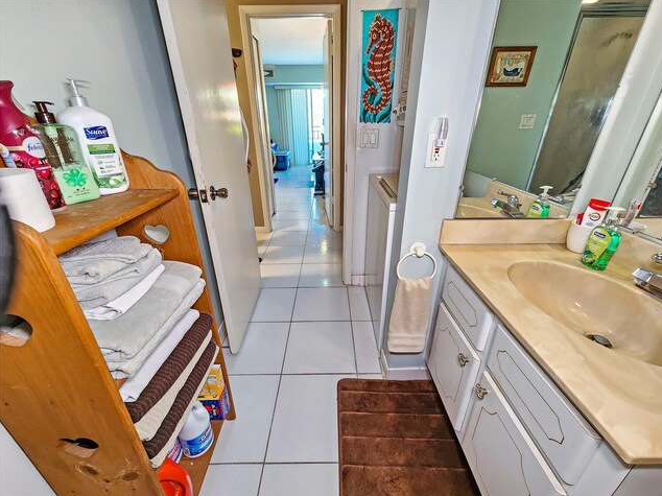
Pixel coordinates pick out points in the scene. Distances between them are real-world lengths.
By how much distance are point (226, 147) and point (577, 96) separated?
154 centimetres

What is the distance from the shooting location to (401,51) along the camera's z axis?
1651mm

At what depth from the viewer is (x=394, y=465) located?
113 cm

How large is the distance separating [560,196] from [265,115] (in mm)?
2946

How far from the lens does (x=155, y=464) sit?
68 cm

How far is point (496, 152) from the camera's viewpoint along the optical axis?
1.12 m

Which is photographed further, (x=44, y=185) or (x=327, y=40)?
(x=327, y=40)

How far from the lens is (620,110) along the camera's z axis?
3.07 feet

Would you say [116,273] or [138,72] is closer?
[116,273]

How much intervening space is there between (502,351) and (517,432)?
0.65 feet

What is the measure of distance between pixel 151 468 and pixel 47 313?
1.49 feet

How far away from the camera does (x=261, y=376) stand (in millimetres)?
1535

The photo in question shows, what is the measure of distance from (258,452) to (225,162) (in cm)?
138

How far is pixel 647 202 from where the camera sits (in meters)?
0.90

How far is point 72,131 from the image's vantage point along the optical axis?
65cm

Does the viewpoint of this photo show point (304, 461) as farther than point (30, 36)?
Yes

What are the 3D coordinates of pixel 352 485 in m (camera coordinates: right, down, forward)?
(0.08, 0.93, 1.07)

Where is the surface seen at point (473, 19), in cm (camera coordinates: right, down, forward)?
(44, -71, 85)

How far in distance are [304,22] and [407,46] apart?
2570 mm

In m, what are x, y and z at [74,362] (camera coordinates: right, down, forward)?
(-0.48, 0.22, 0.52)

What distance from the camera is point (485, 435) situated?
34.2 inches

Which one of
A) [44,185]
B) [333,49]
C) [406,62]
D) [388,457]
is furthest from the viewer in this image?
[333,49]

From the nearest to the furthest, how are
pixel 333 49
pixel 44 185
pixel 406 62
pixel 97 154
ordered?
1. pixel 44 185
2. pixel 97 154
3. pixel 406 62
4. pixel 333 49
